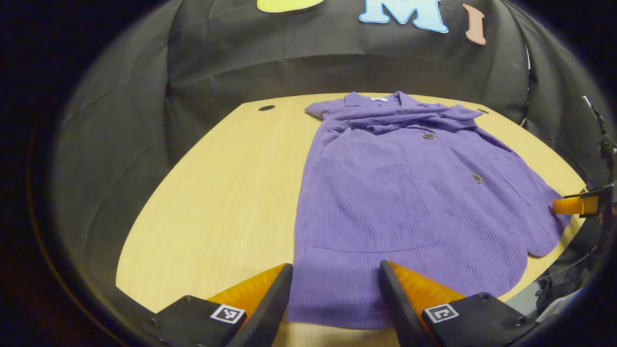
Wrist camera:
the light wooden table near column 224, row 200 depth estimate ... 26.8 cm.
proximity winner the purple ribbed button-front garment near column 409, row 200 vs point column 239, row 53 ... The purple ribbed button-front garment near column 409, row 200.
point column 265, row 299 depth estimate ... 8.9 cm.
